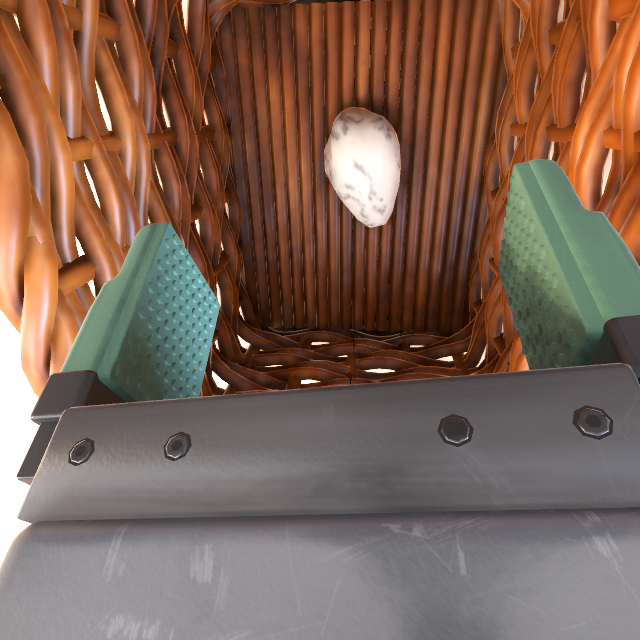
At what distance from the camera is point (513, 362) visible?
276 millimetres

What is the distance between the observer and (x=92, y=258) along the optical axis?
0.642 ft

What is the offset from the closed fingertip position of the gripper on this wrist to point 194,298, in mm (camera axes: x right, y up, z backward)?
(-45, -16, -3)

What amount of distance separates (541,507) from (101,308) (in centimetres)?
9.9

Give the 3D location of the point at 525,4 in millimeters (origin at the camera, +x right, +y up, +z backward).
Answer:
(127, 195, -266)

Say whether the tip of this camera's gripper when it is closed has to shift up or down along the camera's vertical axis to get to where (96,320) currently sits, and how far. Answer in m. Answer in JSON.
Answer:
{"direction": "down", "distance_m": 0.022}

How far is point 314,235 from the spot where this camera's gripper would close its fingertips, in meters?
0.260

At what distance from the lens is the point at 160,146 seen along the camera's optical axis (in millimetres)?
248

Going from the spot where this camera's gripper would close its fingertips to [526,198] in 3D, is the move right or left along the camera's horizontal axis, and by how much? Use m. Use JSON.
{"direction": "right", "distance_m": 0.041}

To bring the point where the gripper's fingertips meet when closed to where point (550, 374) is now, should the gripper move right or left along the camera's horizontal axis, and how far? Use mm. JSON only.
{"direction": "right", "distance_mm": 28}

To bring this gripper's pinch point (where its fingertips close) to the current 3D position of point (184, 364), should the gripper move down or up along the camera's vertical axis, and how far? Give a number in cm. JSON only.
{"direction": "down", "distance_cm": 3.5}

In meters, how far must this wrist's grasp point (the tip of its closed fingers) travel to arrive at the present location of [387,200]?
0.212

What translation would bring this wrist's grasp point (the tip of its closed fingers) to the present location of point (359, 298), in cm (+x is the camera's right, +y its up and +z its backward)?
(3.1, -0.2, -27.1)

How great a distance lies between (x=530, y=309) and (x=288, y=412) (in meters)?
0.069

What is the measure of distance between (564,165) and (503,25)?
142mm

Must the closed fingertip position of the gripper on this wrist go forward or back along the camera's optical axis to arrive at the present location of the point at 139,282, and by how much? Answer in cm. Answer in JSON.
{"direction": "back", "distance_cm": 2.0}

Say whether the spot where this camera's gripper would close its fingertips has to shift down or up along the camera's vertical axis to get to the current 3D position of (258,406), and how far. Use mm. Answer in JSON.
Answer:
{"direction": "down", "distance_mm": 36}

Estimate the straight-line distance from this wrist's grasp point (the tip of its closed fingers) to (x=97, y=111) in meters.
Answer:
0.150

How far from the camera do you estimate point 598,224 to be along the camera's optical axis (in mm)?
87

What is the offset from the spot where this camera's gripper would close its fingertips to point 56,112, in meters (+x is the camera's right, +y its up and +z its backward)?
(-0.108, 0.058, -0.036)
